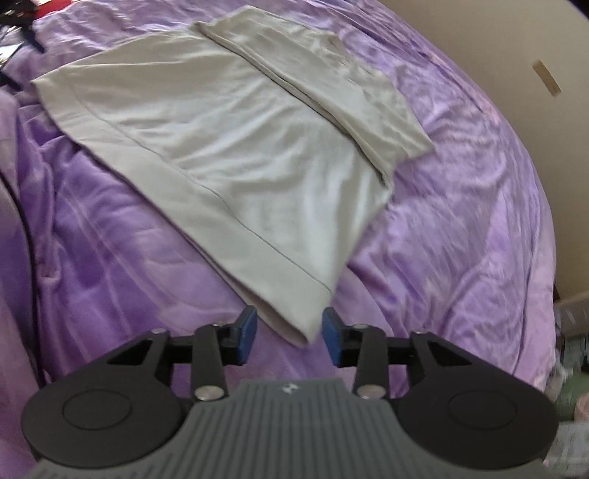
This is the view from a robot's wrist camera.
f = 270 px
In terms of depth, which comes first from the camera: the spot at pixel (x=79, y=233) or the spot at pixel (x=344, y=237)? Tell me briefly.

Pretty sure it's the spot at pixel (x=79, y=233).

In terms of depth, which comes first from the camera: the spot at pixel (x=476, y=313) or the spot at pixel (x=344, y=217)? Tell me briefly.

Pretty sure it's the spot at pixel (x=344, y=217).

In terms of depth, which comes first from the camera: the spot at pixel (x=492, y=282) or the spot at pixel (x=357, y=216)? Tell me briefly.

Pretty sure it's the spot at pixel (x=357, y=216).

Let me know whether the spot at pixel (x=189, y=109) is farther from the camera than 20 centimeters. True or false?

true

